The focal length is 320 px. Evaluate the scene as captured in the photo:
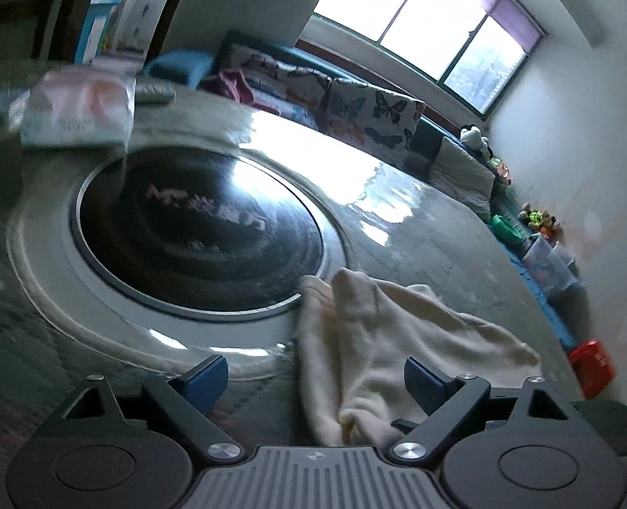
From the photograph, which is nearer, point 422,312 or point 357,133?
point 422,312

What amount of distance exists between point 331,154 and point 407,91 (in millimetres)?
2455

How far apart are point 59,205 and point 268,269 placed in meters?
0.180

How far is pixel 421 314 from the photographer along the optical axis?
24.9 cm

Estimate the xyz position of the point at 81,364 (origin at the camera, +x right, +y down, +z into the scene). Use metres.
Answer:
(-0.119, 0.053, 0.123)

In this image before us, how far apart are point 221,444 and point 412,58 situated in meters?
3.073

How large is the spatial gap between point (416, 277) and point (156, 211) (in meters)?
0.268

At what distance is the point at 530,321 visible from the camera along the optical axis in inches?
17.12

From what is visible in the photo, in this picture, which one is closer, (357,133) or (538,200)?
(357,133)

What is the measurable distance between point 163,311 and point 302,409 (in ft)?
0.333

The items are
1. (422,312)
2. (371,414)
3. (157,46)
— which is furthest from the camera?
(157,46)

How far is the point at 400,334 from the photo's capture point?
215mm

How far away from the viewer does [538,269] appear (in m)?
1.731

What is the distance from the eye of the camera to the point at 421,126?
1.955 meters

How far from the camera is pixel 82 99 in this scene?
20.8 centimetres

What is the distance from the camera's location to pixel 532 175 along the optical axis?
7.108ft

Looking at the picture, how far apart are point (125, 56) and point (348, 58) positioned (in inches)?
98.03

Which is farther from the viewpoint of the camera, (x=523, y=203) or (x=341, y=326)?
(x=523, y=203)

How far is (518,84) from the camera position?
7.825ft

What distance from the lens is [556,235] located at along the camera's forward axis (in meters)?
1.865

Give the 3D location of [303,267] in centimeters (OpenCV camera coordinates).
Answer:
(-0.8, 1.1, 26.8)

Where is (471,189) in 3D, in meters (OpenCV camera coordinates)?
(1.154, -0.495, 2.103)

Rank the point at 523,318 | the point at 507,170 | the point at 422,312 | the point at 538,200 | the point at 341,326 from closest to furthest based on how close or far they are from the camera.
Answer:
the point at 341,326 → the point at 422,312 → the point at 523,318 → the point at 538,200 → the point at 507,170
